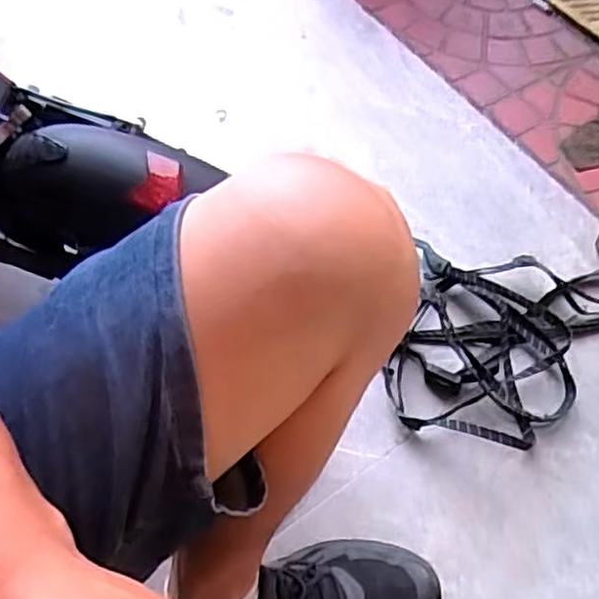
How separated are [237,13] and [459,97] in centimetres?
36.8

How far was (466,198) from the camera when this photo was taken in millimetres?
915

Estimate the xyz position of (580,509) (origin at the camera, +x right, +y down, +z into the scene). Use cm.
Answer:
(30.2, 22.6, 71.4)

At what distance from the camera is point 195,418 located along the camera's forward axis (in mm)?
363

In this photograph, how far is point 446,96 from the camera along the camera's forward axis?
0.993 metres

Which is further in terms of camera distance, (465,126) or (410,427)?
(465,126)

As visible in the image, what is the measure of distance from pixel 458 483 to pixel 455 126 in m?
0.505

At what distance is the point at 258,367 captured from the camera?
1.155ft

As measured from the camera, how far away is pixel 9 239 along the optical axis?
2.304 ft

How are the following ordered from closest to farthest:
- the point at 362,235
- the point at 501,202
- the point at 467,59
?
the point at 362,235 → the point at 501,202 → the point at 467,59

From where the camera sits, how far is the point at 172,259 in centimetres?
35.6

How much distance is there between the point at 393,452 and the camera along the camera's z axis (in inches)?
29.70

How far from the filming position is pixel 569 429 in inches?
29.59

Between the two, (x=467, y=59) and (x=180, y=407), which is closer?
(x=180, y=407)

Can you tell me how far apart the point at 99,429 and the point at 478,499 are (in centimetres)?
48.2

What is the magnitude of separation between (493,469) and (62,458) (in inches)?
19.78

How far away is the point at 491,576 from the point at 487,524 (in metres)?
0.052

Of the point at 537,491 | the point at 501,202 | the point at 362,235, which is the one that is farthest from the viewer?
the point at 501,202

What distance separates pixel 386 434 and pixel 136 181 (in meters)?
0.381

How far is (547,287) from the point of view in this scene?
0.814 metres

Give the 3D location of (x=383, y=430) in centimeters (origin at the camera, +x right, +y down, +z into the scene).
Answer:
(9.6, 14.9, 76.3)

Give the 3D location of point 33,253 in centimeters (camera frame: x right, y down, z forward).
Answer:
(-26.6, -4.4, 70.0)

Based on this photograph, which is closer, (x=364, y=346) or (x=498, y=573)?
(x=364, y=346)
